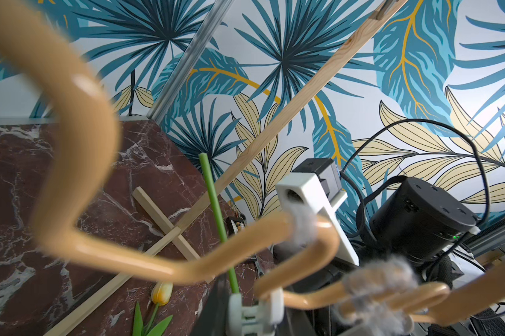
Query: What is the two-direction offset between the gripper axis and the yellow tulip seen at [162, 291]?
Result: left 161 mm, then down 270 mm
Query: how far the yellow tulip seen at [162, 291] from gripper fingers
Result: approx. 357 mm
